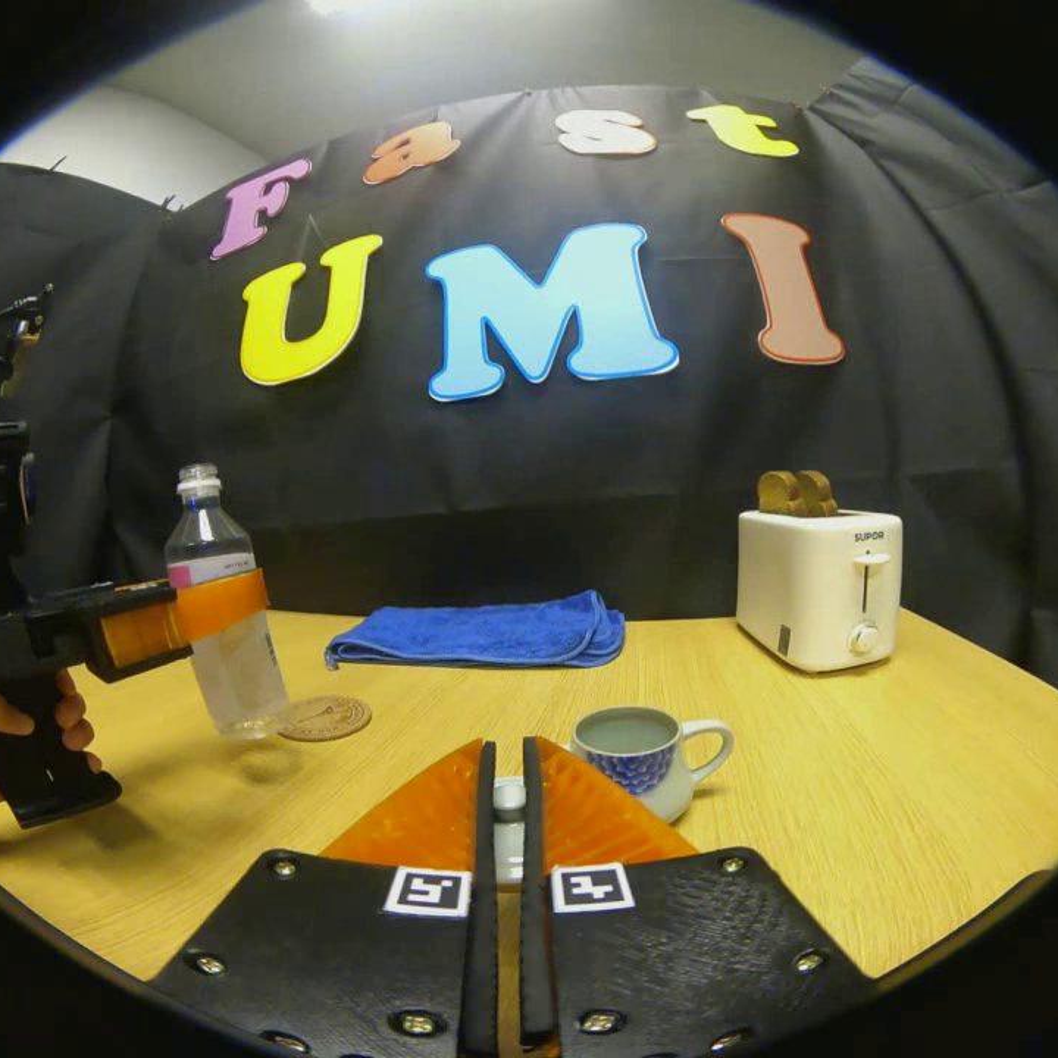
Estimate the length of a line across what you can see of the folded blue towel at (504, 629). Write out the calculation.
True size ≈ 34.4 cm
Edge pixels: (348, 631), (625, 629)
Size in pixels = sqrt((625 - 348)^2 + (631 - 629)^2) = 277 px
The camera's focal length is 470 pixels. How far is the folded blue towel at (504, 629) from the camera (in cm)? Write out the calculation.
Depth = focal length * true size / size in pixels = 470 * 34.4 / 277 = 58.4 cm
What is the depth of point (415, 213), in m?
0.620
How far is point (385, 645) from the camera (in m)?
0.531
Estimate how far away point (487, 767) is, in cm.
11.6
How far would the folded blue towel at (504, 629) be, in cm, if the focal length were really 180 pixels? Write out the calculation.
Depth = focal length * true size / size in pixels = 180 * 34.4 / 277 = 22.4 cm
